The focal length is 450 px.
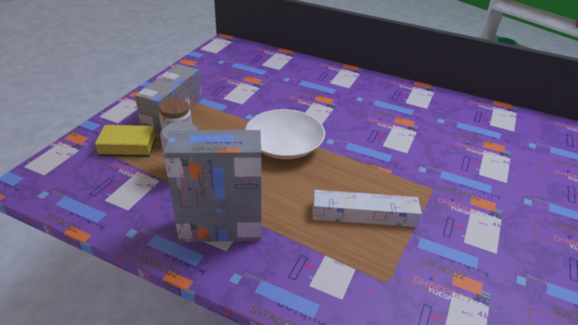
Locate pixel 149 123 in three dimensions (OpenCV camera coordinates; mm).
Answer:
(-326, -92, 1060)

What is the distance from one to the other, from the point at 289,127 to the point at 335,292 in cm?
46.0

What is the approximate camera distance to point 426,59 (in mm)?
1265

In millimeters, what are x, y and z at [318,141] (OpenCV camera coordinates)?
(66, -47, 1019)

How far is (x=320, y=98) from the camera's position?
1.22 metres

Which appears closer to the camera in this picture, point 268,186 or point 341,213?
point 341,213

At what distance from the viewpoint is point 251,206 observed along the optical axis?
764 millimetres

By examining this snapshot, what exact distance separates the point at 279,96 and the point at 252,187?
1.737 feet

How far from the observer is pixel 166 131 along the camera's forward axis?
0.88 meters

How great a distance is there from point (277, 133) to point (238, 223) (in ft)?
1.12

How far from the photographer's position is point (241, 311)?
0.71m

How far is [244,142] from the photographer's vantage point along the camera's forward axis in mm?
710

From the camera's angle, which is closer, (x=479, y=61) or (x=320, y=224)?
(x=320, y=224)

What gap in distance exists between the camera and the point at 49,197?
34.85 inches

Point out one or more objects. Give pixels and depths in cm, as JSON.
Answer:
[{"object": "box", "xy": [366, 208], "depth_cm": 84.3}, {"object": "sponge", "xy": [126, 141], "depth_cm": 97.5}]

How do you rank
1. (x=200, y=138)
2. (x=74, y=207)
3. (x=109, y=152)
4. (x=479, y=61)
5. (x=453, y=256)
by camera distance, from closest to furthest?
(x=200, y=138) → (x=453, y=256) → (x=74, y=207) → (x=109, y=152) → (x=479, y=61)

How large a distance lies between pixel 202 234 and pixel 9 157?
68.35 inches

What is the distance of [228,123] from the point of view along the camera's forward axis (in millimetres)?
1107
